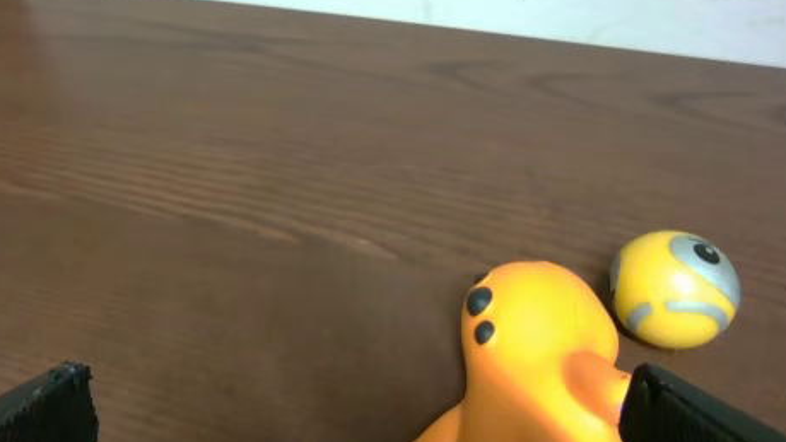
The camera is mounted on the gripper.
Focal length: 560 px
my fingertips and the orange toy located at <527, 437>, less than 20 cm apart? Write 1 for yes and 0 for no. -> 1
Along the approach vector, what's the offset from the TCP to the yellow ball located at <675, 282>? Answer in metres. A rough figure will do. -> 0.14 m.
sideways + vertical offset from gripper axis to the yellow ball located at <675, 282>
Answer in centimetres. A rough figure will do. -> Right by 15 cm / down by 7 cm.
